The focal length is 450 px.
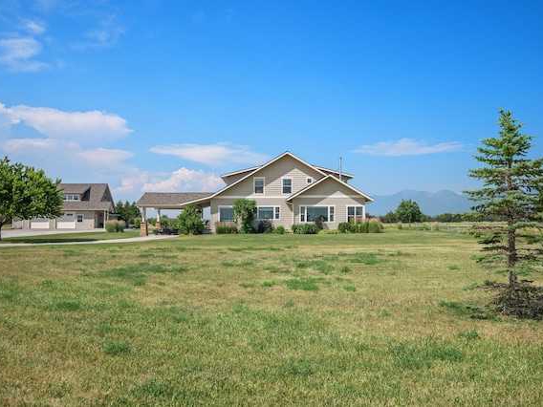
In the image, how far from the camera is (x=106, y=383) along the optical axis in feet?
17.3

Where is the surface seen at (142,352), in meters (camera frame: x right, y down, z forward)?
(-1.82, 2.11, 6.41)

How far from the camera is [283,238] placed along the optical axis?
3565 cm

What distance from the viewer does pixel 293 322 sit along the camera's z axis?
26.7 feet

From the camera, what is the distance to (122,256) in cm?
2093

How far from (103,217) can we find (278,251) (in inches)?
2083

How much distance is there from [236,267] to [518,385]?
1208 centimetres

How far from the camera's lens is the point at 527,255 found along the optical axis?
886 cm

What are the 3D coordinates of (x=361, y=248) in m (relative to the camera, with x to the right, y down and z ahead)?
(5.29, 2.66, 26.25)

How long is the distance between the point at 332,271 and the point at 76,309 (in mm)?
8708

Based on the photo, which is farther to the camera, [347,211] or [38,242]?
[347,211]

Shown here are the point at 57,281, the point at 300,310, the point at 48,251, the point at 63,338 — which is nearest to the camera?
the point at 63,338

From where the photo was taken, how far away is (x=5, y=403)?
4.73 meters

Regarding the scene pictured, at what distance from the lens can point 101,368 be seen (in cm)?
576

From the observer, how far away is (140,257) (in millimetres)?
20403

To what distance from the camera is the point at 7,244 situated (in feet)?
106

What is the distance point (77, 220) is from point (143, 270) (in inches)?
2237

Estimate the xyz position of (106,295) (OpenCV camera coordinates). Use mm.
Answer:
(-3886, 2176, 10668)

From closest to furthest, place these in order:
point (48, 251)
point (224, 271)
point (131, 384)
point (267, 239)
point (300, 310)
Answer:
point (131, 384)
point (300, 310)
point (224, 271)
point (48, 251)
point (267, 239)

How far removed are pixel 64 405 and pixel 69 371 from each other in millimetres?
1014

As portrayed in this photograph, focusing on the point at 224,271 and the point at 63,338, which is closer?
the point at 63,338

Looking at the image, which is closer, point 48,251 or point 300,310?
point 300,310

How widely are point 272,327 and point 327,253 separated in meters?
15.3
